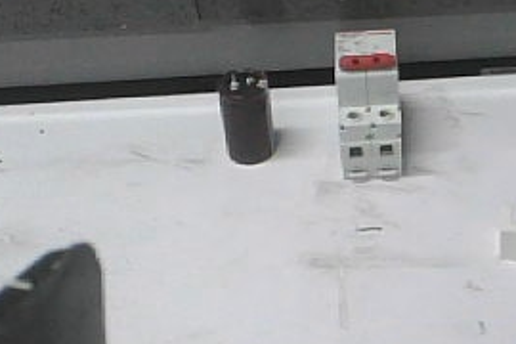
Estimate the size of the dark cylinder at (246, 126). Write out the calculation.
True size ≈ 5.7 cm
Endpoints: (241, 72), (251, 163)
Size in the image = sqrt((251 - 241)^2 + (163 - 72)^2) = 92 px
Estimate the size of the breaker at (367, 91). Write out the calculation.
True size ≈ 8.4 cm
Endpoints: (364, 31), (372, 177)
Size in the image = sqrt((372 - 364)^2 + (177 - 31)^2) = 146 px
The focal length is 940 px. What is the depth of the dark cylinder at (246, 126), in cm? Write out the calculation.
Depth = focal length * true size / size in the image = 940 * 5.7 / 92 = 58.2 cm
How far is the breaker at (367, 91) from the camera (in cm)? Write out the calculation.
Depth = focal length * true size / size in the image = 940 * 8.4 / 146 = 54.1 cm
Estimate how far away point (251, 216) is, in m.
0.52
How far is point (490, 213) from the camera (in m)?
0.52
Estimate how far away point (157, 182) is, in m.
0.55
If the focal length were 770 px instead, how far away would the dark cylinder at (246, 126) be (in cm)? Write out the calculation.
Depth = focal length * true size / size in the image = 770 * 5.7 / 92 = 47.7 cm
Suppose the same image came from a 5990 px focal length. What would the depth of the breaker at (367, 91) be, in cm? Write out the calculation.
Depth = focal length * true size / size in the image = 5990 * 8.4 / 146 = 344.6 cm
